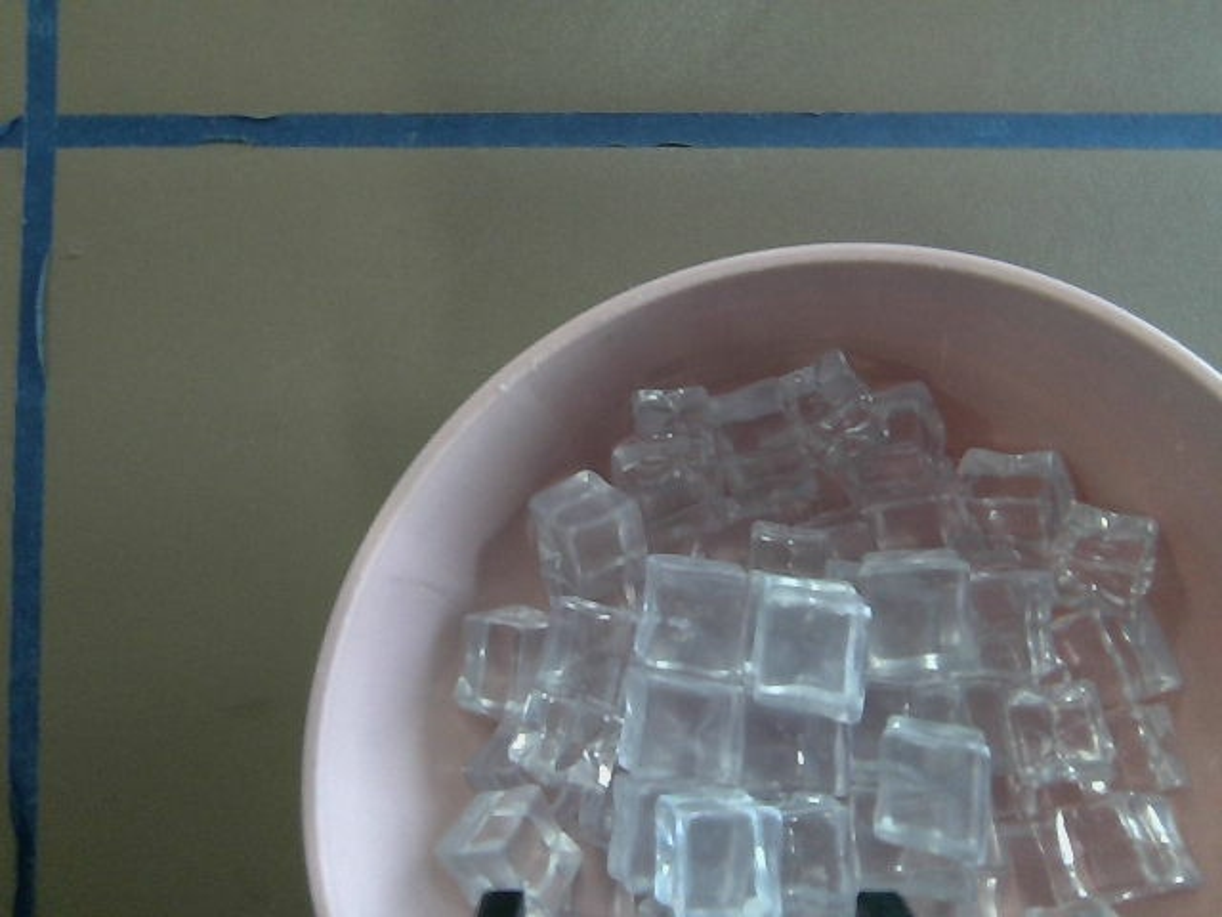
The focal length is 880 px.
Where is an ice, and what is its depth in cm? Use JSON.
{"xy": [812, 621], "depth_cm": 18.8}
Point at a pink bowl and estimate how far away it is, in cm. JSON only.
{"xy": [1033, 363], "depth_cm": 18.1}
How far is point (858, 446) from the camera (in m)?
0.214
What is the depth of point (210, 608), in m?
0.264
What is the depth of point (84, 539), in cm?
26.6
